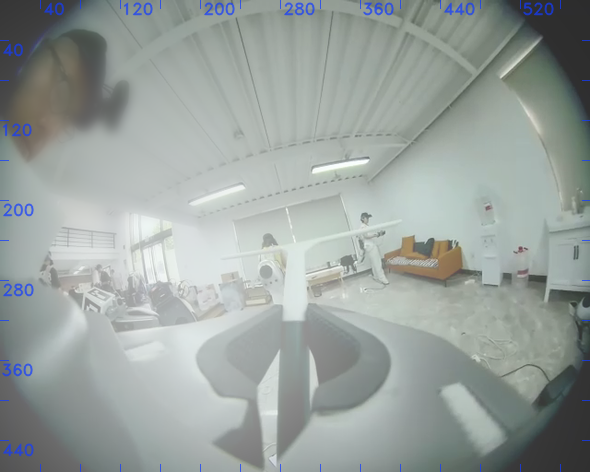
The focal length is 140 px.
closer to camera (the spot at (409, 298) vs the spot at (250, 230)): spot at (409, 298)
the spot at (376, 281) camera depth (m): 3.0
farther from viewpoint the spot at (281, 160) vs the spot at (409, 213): spot at (409, 213)
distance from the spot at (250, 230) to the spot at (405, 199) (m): 4.4
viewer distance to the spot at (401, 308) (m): 1.6
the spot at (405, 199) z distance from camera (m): 2.8
